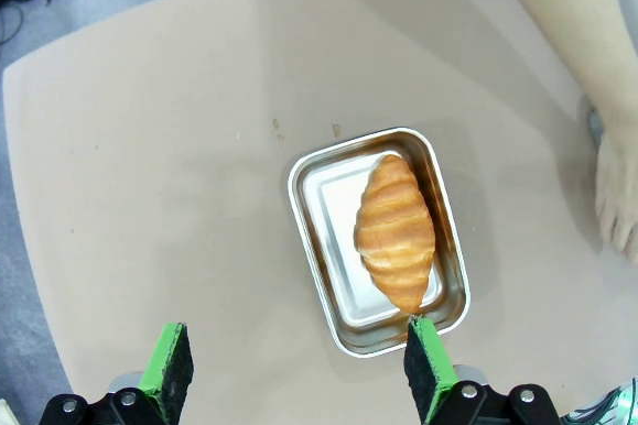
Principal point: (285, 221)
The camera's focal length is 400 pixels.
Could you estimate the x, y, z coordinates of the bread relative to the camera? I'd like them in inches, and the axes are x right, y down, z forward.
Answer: 3.6, 0.4, 13.0
